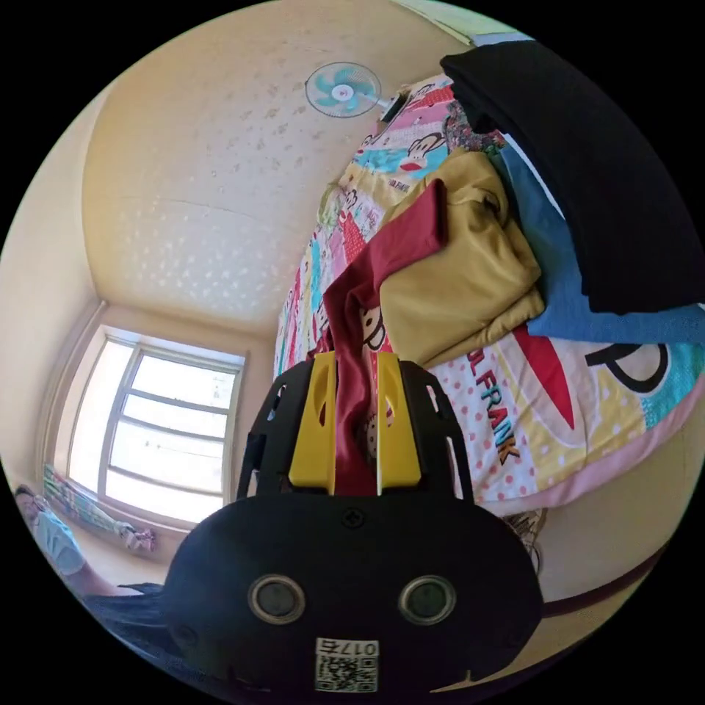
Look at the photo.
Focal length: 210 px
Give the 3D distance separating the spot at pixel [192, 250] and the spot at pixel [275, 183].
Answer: 97.1 cm
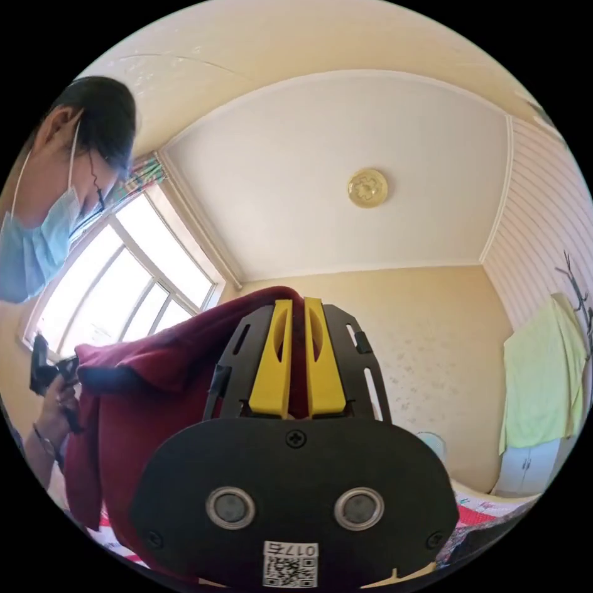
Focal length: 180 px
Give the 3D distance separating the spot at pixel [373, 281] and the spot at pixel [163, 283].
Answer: 268.6 cm
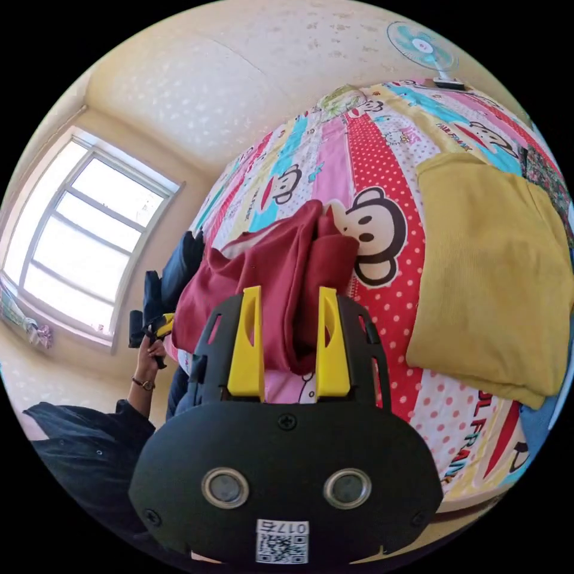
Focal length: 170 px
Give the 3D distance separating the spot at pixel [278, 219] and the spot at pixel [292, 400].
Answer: 41.4 cm
